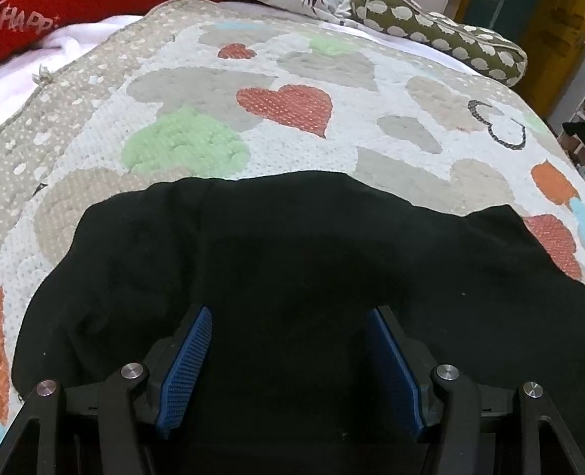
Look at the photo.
From the camera's point of view, is the spot at pixel 97,150 or the spot at pixel 309,52 farther away?
A: the spot at pixel 309,52
B: the spot at pixel 97,150
A
What distance is the spot at pixel 377,410 from the camera at?
A: 0.243 meters
B: 0.060 meters
C: 0.121 meters
C
Work out how far the spot at pixel 98,332 is from the camera's viewpoint.
A: 0.114 meters
B: 0.065 meters
C: 0.199 meters
A
